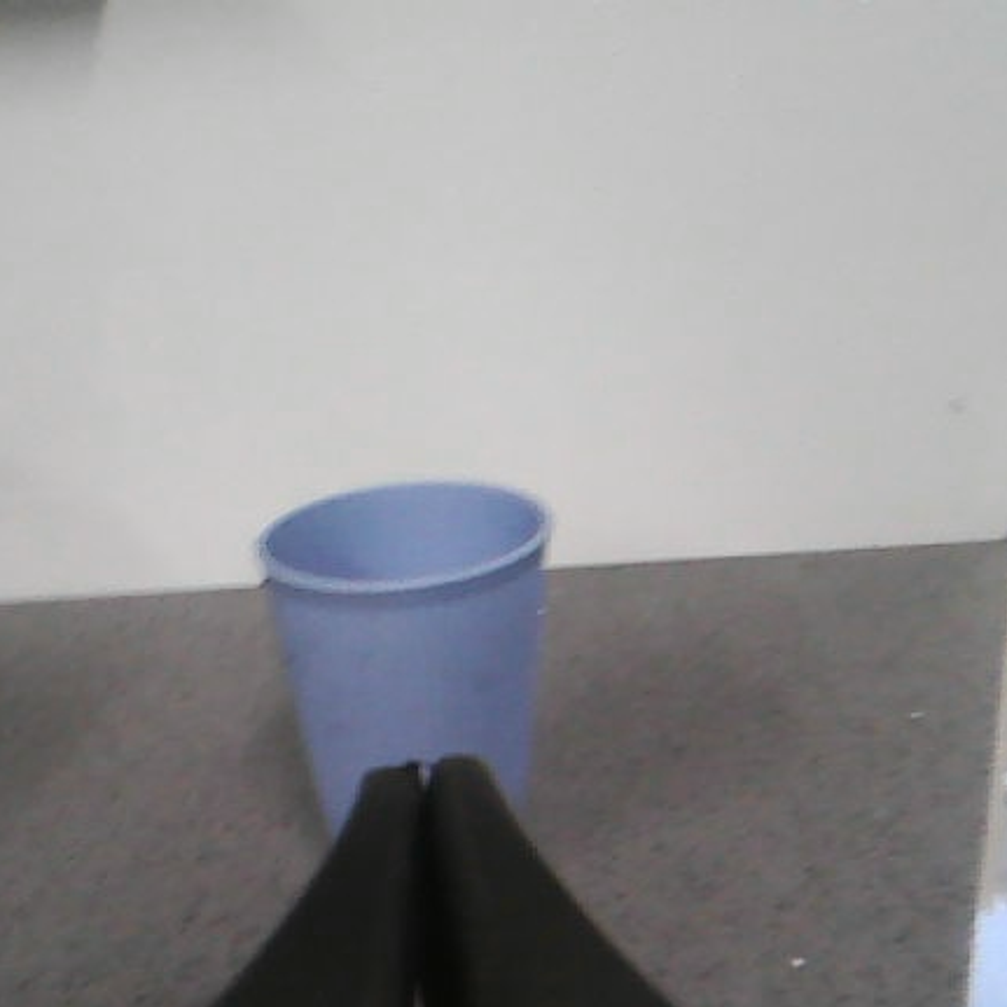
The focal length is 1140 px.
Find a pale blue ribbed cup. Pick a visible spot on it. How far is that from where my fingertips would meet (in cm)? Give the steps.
Where the fingertips would meet: pixel (440, 846), depth ≈ 11.7 cm
Pale blue ribbed cup: pixel (407, 589), depth ≈ 27.9 cm
Ahead = object depth - fingertip depth = 27.9 - 11.7 = 16.2 cm
Right of the fingertips ≈ -0.7 cm
Down from the fingertips ≈ -1.9 cm
Total distance = sqrt(ahead^2 + right^2 + down^2) = sqrt(16.2^2 + (-0.7)^2 + (-1.9)^2) = 16.3 cm
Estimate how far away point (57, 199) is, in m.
0.513
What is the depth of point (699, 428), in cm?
53.3
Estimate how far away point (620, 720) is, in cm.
42.4
